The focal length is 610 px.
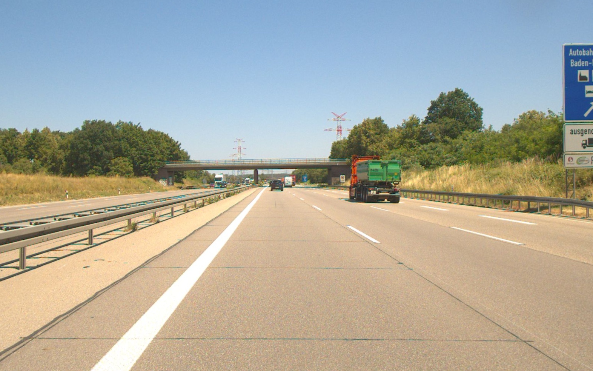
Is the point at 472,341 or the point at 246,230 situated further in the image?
the point at 246,230

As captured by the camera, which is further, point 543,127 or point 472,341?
point 543,127

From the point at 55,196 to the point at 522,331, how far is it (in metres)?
70.6

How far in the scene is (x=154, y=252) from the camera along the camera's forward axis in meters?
12.9

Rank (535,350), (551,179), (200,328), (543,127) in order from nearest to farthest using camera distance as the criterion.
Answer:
(535,350) < (200,328) < (551,179) < (543,127)

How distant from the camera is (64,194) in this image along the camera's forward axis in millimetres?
74388

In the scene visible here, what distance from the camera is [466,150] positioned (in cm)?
7285

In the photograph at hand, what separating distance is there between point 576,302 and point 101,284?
657 cm

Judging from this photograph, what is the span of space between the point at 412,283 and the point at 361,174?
41.8 metres

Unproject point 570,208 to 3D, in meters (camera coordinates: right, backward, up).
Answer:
(14.48, -32.39, -1.14)

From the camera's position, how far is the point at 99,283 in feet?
29.3

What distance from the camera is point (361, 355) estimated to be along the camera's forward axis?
543cm

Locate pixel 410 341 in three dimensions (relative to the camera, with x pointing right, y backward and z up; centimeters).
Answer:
(110, -593, -144)

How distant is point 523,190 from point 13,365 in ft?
124

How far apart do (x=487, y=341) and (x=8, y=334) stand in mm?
4727

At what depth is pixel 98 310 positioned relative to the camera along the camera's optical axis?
23.5 ft

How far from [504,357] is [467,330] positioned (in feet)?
3.37

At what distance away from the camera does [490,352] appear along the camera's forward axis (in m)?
5.63

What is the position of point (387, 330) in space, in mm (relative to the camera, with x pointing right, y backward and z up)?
(946, -6339, -1425)

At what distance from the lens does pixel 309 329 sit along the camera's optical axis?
633 cm

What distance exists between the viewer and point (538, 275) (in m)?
10.3

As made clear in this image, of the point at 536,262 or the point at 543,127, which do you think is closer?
the point at 536,262

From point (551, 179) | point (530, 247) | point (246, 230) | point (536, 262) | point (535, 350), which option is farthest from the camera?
point (551, 179)
